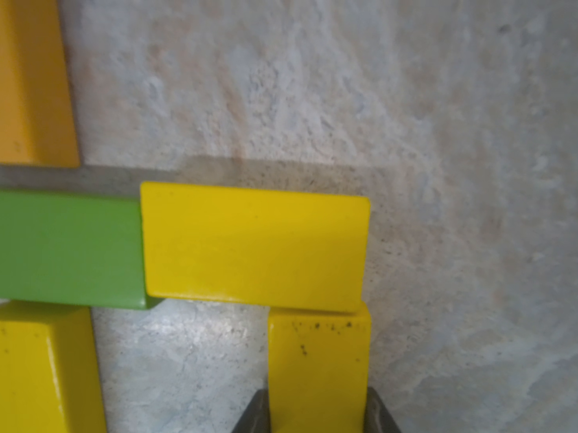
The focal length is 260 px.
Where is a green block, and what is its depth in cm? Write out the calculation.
Pixel: (43, 248)
Edges: (49, 301), (57, 192)
Apparent span = √((57 − 49)² + (301 − 192)²) = 109 px
Actual span ≈ 3.0 cm
Depth = focal length × actual span / apparent span = 260 × 3.0 / 109 = 7.2 cm
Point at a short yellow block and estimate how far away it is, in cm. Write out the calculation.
Pixel: (253, 248)
Edges: (143, 239), (366, 255)
Apparent span = √((366 − 143)² + (255 − 239)²) = 224 px
Actual span ≈ 6.0 cm
Depth = focal length × actual span / apparent span = 260 × 6.0 / 224 = 7.0 cm
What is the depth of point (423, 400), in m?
0.095
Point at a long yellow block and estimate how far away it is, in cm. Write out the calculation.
Pixel: (320, 358)
Edges: (268, 386), (367, 386)
Apparent span = 367 − 268 = 99 px
Actual span ≈ 3.0 cm
Depth = focal length × actual span / apparent span = 260 × 3.0 / 99 = 7.9 cm
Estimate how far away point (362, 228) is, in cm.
7.0
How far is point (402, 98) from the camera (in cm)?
7.7
